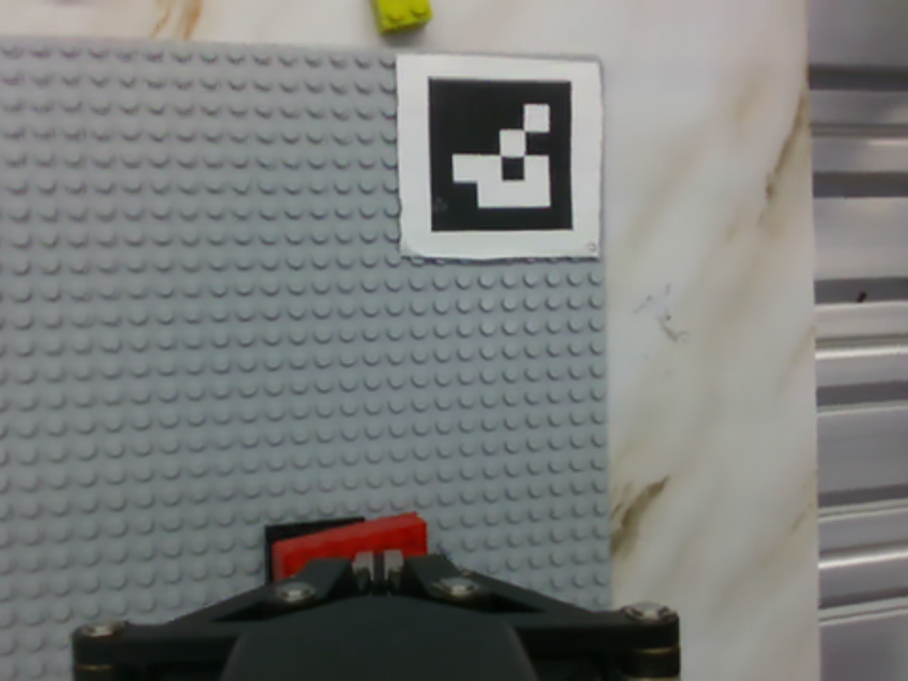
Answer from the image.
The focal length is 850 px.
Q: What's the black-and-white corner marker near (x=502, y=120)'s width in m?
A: approx. 0.070 m
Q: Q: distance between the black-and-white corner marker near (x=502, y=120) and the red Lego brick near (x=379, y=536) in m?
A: approx. 0.141 m
